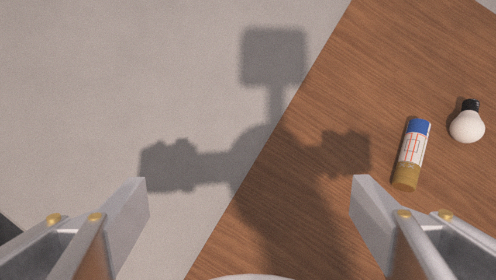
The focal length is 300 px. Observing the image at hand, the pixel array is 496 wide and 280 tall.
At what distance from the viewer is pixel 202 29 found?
26.6 cm

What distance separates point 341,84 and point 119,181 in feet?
0.678

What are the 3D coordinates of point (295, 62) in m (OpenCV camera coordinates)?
(0.044, -0.072, 0.277)

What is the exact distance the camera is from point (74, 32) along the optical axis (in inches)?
9.46

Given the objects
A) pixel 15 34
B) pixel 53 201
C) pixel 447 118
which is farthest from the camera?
pixel 447 118

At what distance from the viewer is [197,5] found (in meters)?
0.272

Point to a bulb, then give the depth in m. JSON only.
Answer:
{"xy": [468, 123], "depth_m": 0.267}

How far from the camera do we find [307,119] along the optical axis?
261 millimetres

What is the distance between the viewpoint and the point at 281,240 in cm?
22.7

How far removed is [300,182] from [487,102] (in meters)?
0.229

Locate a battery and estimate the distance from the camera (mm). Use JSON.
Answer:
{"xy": [411, 155], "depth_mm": 253}

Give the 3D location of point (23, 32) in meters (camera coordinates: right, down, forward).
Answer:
(-0.174, -0.084, 0.232)

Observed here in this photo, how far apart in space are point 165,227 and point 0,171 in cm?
11.7

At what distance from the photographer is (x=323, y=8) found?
0.991 ft

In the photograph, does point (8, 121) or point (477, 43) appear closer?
point (8, 121)

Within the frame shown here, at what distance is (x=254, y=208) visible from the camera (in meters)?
0.229

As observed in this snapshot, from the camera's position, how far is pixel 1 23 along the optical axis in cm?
23.0

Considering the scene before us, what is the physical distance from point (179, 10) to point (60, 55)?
0.103 meters

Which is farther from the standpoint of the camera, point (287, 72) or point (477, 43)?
point (477, 43)
